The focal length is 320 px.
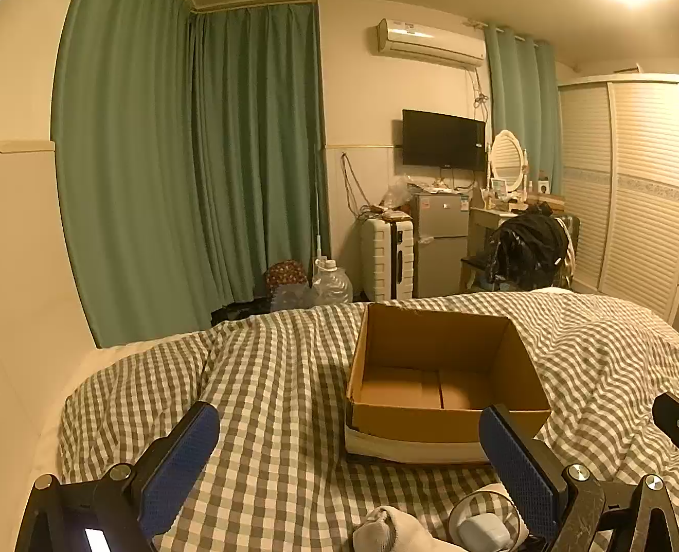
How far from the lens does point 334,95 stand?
2.03m

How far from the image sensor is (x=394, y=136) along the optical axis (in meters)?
2.15

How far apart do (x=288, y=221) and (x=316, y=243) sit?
27.4 centimetres

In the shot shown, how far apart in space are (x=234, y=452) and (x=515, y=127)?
2899 mm

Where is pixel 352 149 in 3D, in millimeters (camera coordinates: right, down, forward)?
(84, -914, 2153)

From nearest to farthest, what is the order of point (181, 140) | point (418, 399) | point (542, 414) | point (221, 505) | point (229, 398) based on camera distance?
point (221, 505) < point (542, 414) < point (229, 398) < point (418, 399) < point (181, 140)

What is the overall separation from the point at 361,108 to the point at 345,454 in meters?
2.27

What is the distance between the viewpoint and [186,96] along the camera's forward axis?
1.73 m

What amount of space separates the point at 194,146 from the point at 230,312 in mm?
1213

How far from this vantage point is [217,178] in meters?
2.06

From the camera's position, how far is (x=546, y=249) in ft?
4.19

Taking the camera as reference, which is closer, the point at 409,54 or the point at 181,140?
the point at 181,140

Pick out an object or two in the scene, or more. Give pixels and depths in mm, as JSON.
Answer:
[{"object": "grey-and-white checked bedcover", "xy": [279, 390], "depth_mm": 353}]

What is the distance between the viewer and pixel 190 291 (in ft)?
5.48

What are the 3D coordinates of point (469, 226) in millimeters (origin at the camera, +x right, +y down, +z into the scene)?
(962, -387, 2204)

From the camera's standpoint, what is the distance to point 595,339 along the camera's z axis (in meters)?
0.40

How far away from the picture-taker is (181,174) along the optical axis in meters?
1.67

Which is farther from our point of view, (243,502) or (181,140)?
(181,140)
